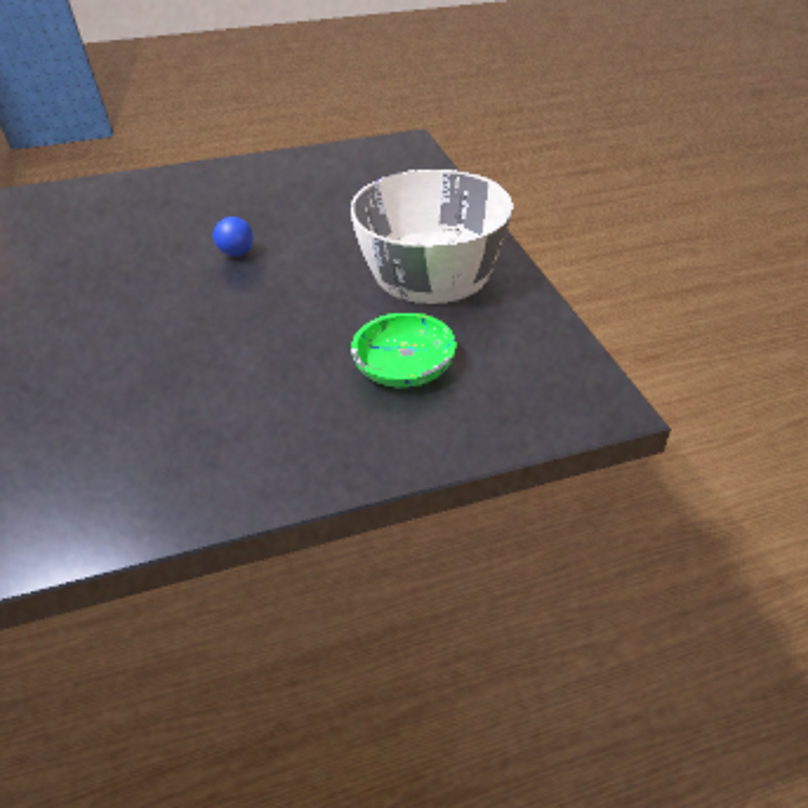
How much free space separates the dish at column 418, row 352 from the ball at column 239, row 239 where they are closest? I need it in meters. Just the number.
0.191
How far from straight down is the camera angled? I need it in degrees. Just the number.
45
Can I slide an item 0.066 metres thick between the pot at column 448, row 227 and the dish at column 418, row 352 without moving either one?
no
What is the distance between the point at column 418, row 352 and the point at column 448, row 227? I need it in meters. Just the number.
0.193
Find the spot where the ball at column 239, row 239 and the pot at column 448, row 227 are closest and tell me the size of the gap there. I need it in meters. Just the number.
0.119
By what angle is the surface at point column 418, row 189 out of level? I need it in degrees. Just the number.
81
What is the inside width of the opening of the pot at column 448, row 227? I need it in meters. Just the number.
0.146
